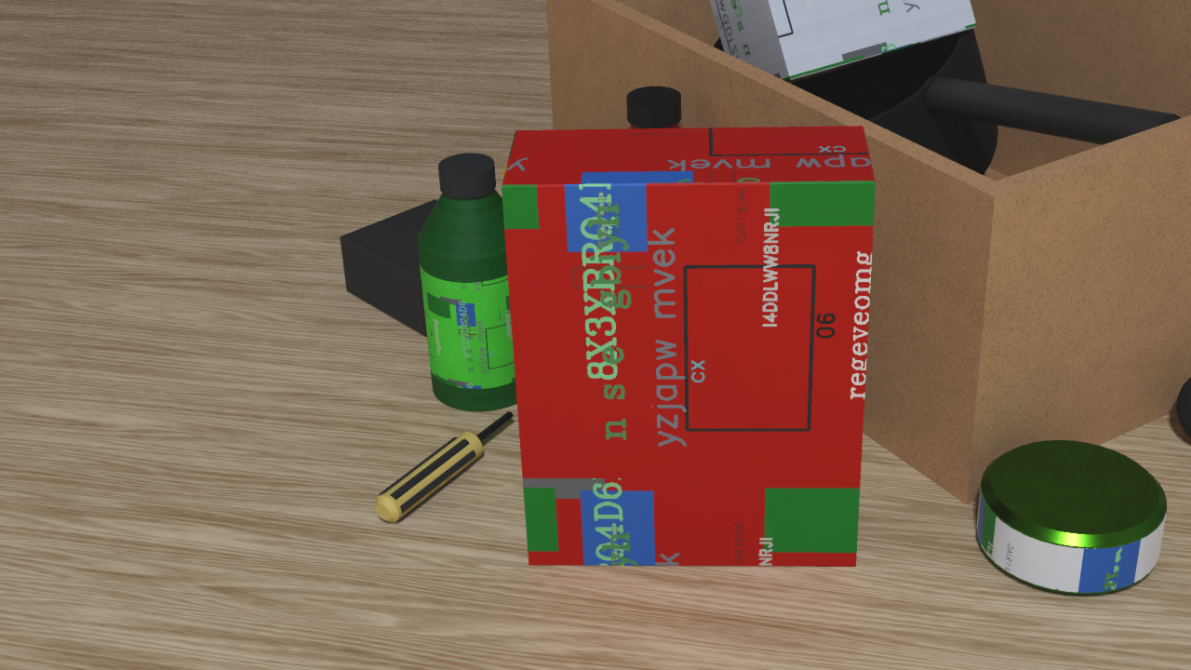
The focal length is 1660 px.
Say whether the screwdriver located at x=433, y=473 is located less than 630 millimetres from the camera that shot this.
[a] Yes
[b] No
b
Tell me the distance from the camera to the can located at x=1071, y=517.
[a] 759 millimetres
[b] 373 millimetres
a
Tell me whether the bottle located at x=468, y=288 is closer to the camera than the spot at pixel x=585, y=664.
[a] No
[b] Yes
a
farther from camera: the spot at pixel x=874, y=450 than the box located at x=690, y=342?
[a] Yes
[b] No
a
